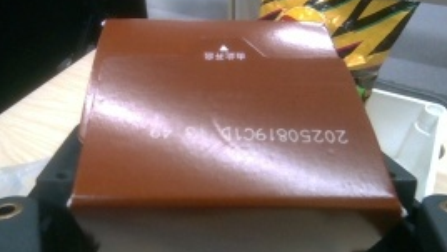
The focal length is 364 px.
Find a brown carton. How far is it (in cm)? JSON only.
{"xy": [232, 141], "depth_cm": 7.0}
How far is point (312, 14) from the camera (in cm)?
33.6
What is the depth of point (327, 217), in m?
0.064
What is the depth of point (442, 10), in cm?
199.1
